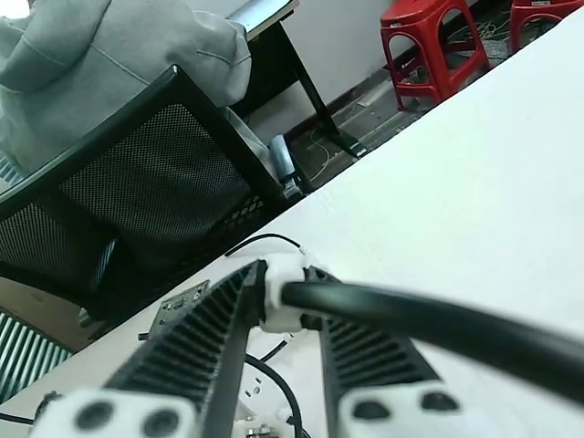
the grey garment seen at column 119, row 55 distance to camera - 69.0 centimeters
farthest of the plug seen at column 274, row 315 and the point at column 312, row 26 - the point at column 312, row 26
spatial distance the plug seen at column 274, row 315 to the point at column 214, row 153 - 64.5 centimeters
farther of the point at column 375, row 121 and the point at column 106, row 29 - the point at column 375, row 121
